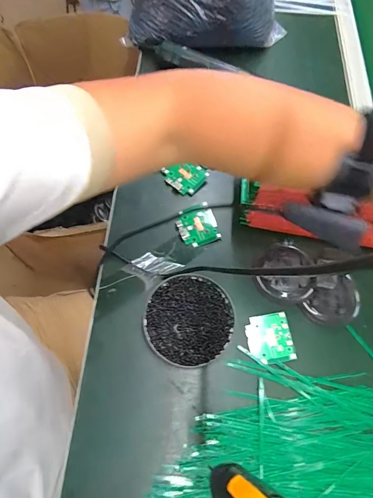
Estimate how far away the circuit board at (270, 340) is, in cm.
40.7
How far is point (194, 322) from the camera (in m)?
0.40
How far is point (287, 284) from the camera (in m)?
0.43
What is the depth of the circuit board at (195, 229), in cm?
46.6
